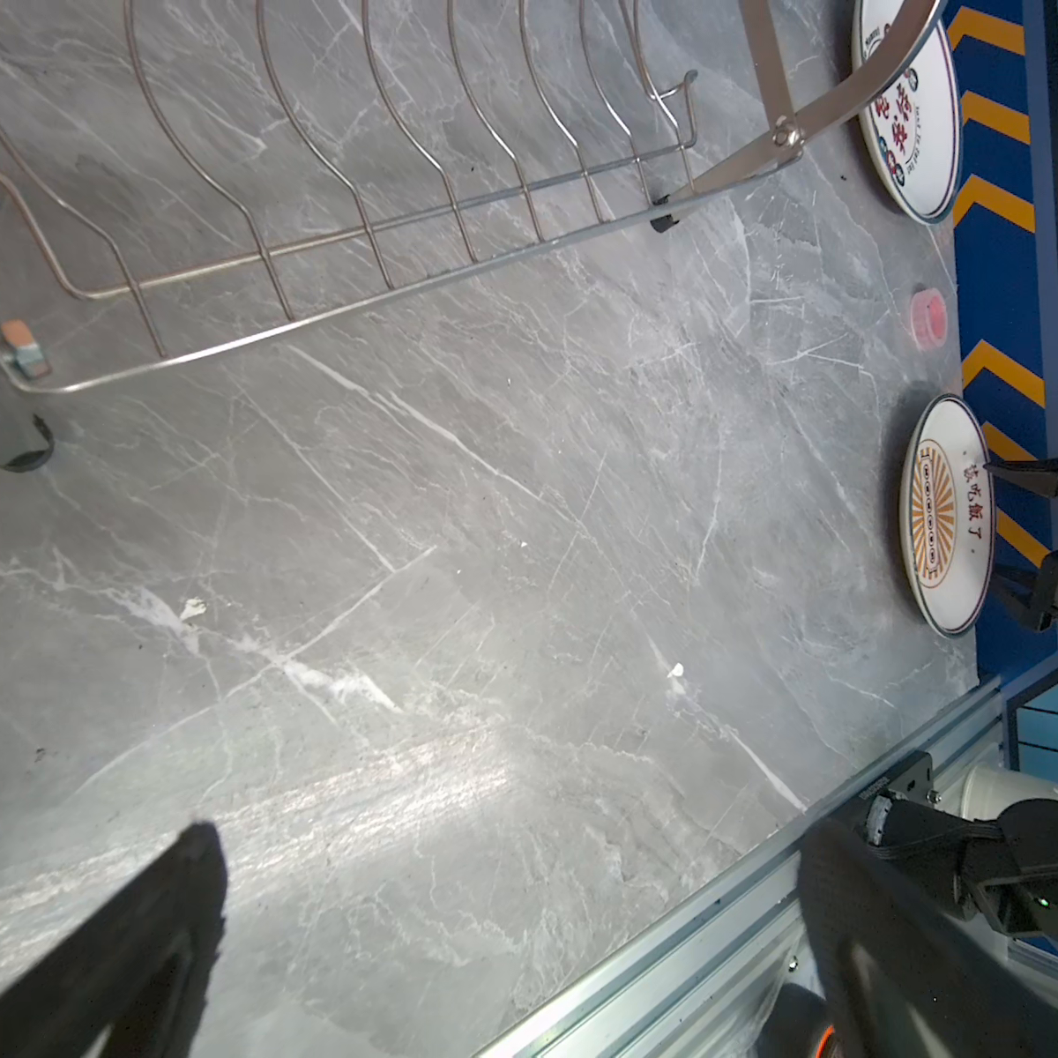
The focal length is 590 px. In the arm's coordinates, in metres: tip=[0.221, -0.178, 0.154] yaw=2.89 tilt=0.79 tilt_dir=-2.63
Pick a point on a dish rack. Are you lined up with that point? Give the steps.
Dish rack: at (1, 170)
Going straight down, the gripper lands at: (272, 692)
Offset right in the image ≈ -0.076 m
Offset up in the image ≈ 0.149 m
Image right, in the arm's axes = (cos(yaw), sin(yaw)) = (cos(2.89), sin(2.89)) = (-0.969, 0.249)
Image up, in the arm's axes = (-sin(yaw), cos(yaw)) = (-0.249, -0.969)
Move = offset right * image right + offset up * image up = -0.076 * (-0.969, 0.249) + 0.149 * (-0.249, -0.969) = (0.037, -0.163) m
Target = tip + move = (0.221, -0.178) + (0.037, -0.163) = (0.258, -0.341) m
Distance to move = sqrt(0.037^2 + (-0.163)^2) = 0.167 m
Lined up (within 0.02 m)? 0.167 >= 0.02, so no
